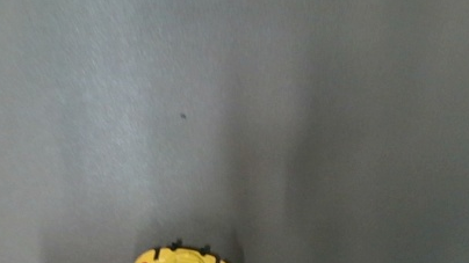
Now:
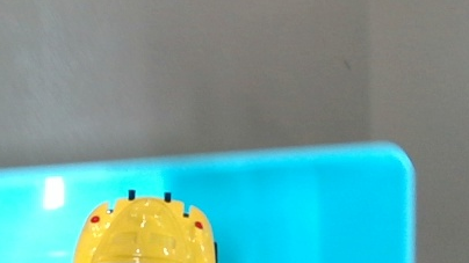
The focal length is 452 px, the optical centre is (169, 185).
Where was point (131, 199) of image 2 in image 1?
moved
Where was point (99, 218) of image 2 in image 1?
moved
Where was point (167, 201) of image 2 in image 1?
moved
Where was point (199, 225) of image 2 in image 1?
moved
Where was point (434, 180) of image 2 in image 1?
out of view
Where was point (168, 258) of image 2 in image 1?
moved
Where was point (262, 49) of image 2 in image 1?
out of view
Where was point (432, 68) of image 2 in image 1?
out of view
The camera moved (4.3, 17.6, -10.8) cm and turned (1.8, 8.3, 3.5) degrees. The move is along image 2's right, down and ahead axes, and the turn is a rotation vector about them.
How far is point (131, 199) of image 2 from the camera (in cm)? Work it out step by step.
Same point in image 1: it moved, so can't triangulate
Depth ≈ 15.0 cm
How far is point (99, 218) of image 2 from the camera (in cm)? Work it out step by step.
Same point in image 1: it moved, so can't triangulate
Depth ≈ 14.7 cm
